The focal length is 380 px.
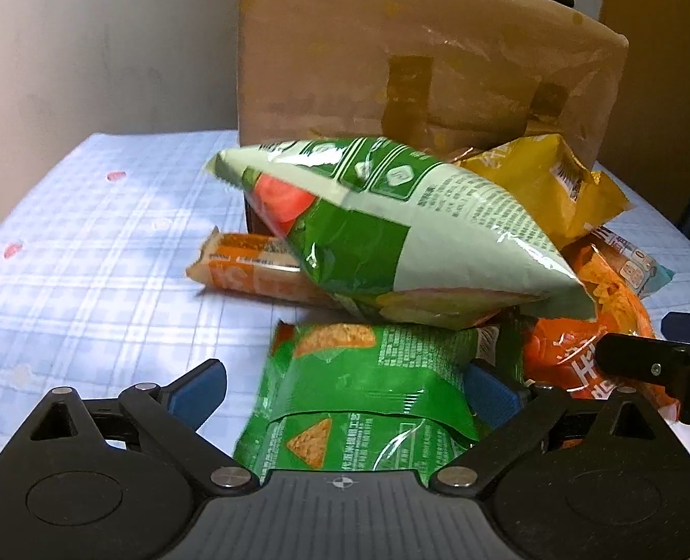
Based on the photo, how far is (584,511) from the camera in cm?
4.6

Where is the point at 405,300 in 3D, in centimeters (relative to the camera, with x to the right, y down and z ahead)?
(2.4, 0.8, 15.3)

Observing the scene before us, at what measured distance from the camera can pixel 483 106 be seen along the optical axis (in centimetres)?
24.3

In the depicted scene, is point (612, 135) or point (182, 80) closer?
point (612, 135)

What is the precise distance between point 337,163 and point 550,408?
132mm

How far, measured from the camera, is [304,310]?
0.265m

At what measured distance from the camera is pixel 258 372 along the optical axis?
222 millimetres

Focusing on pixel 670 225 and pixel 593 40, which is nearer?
pixel 593 40

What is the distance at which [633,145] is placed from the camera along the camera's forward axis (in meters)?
0.566

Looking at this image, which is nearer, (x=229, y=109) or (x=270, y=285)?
(x=270, y=285)

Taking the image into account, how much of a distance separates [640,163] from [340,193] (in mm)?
751

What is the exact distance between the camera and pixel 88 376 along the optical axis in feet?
0.659

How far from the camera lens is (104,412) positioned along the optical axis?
0.280 ft

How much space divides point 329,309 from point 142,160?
1.185ft

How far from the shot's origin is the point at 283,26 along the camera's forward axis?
195 mm

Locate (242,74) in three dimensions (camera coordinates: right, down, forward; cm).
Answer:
(-6.8, -13.5, 21.8)

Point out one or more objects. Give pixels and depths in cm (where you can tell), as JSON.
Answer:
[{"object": "green chip packet", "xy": [363, 387]}, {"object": "pale green bag", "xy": [402, 227], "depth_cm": 14.8}]

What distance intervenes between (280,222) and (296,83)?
113mm
